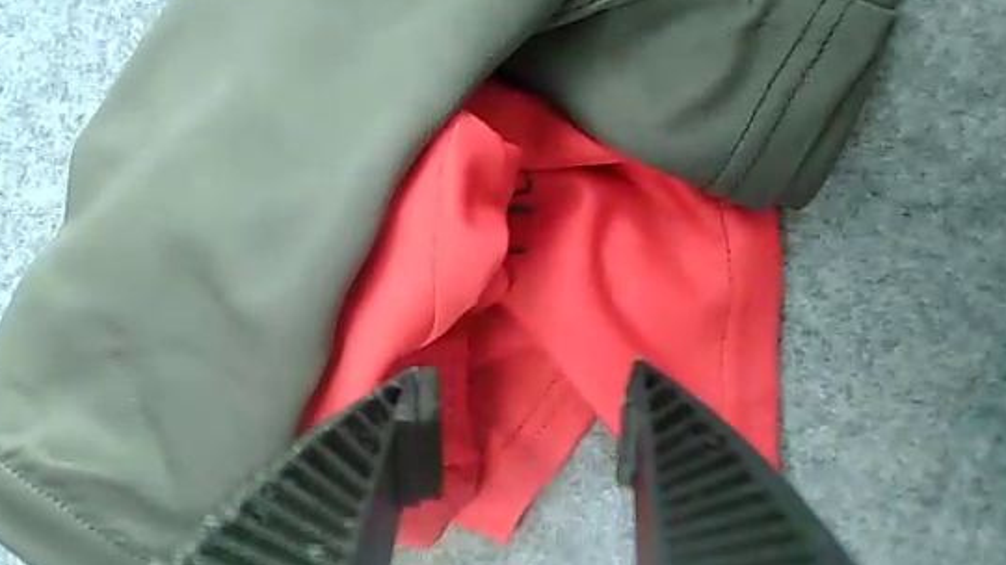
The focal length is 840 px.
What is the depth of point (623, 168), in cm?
24.0
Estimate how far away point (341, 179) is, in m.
0.18
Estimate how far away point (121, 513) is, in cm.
21.2
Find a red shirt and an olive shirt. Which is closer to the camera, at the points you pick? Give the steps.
Red shirt: at (642, 285), depth ≈ 23.5 cm
Olive shirt: at (272, 118), depth ≈ 19.8 cm
Compare the depths: 19.8 < 23.5
Answer: olive shirt
